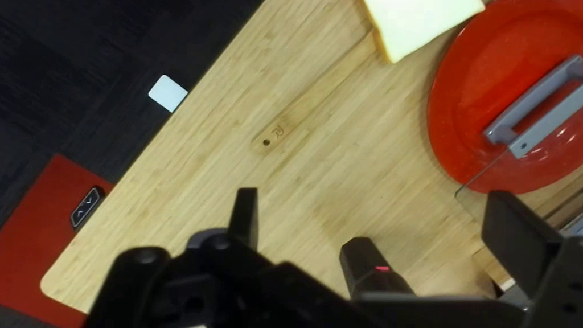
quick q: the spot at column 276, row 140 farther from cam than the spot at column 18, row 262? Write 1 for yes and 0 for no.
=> 0
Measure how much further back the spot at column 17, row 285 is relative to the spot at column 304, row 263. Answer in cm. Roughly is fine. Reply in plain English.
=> My estimate is 93 cm.
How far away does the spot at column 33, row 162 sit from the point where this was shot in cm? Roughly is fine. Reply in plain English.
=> It's roughly 131 cm from the lens.
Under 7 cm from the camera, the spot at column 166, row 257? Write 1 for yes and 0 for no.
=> 0
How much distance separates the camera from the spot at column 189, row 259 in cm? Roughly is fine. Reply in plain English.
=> I'd estimate 12 cm.
